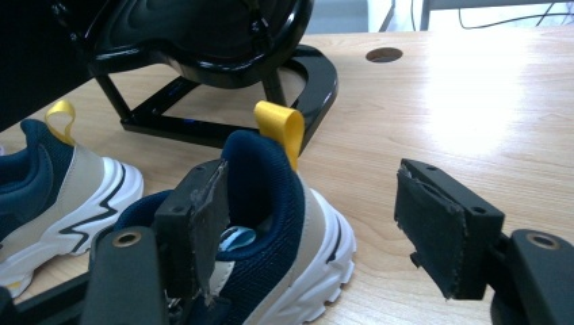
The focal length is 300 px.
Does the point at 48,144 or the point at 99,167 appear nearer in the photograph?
the point at 48,144

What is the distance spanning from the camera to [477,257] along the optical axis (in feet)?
0.23

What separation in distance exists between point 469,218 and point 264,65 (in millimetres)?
188

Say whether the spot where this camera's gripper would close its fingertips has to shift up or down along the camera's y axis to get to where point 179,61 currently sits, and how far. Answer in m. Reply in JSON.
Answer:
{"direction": "up", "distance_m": 0.093}

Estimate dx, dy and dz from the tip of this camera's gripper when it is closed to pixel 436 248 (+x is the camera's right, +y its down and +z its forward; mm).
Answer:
(32, 17, -33)

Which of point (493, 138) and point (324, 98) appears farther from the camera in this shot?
point (324, 98)

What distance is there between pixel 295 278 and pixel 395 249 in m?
0.08

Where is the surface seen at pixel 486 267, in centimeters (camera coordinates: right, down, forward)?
(4.8, 2.5, 6.9)

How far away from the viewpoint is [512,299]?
0.201 ft

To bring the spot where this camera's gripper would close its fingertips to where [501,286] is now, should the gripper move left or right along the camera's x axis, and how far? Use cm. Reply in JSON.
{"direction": "right", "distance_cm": 3.9}

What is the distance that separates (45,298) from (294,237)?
0.10 m

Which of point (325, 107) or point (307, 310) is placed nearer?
point (307, 310)

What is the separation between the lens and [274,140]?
144 mm

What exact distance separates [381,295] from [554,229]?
0.396 feet

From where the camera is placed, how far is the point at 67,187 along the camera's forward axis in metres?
0.23

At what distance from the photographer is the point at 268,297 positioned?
0.14 m

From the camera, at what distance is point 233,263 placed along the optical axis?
0.12 m

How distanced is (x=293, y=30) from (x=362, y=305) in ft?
0.65

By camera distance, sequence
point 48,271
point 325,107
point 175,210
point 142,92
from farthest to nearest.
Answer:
point 142,92
point 325,107
point 48,271
point 175,210

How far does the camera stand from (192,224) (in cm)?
6.9

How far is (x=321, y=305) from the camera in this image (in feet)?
0.57

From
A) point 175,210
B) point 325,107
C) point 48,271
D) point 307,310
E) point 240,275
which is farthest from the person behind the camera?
point 325,107

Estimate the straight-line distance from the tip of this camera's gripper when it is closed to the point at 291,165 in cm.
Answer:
4.1

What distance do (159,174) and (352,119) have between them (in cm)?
21.5

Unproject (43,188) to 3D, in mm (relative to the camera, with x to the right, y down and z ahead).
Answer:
(-178, 20, 214)

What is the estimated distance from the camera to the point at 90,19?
0.35 m

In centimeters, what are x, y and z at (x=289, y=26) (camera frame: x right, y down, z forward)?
(0.2, -10.4, 22.5)
